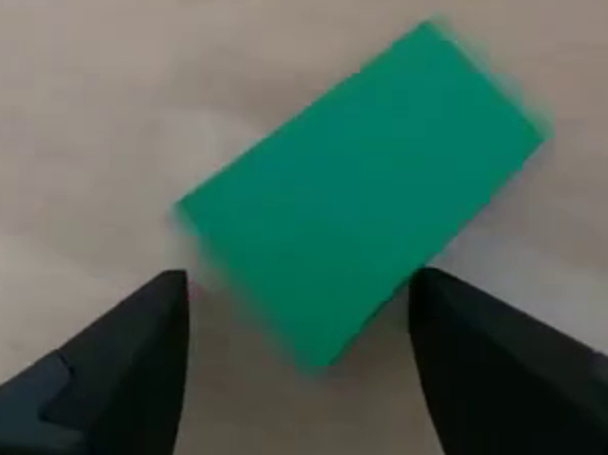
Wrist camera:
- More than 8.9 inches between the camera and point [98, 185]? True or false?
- false
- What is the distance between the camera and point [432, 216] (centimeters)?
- 9.4 centimeters
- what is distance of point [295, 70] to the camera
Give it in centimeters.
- 11.3 centimeters
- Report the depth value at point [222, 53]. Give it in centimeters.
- 11.3 centimeters
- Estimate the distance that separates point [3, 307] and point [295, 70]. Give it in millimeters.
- 64 millimeters
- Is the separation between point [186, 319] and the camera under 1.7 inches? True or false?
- false
